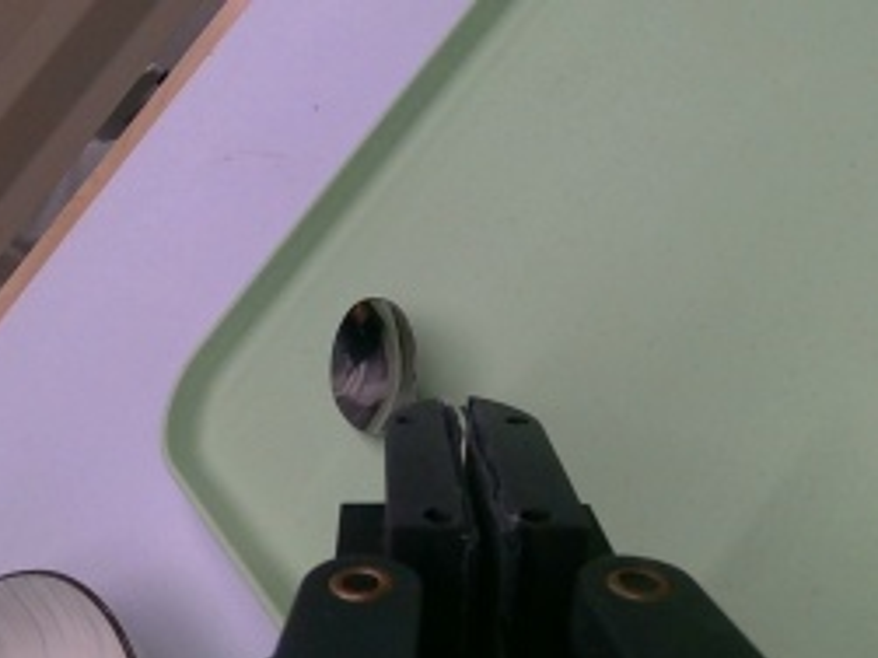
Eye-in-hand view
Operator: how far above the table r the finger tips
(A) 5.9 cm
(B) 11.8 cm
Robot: (A) 5.9 cm
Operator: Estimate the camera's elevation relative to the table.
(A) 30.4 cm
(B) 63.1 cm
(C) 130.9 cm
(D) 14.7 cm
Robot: (D) 14.7 cm
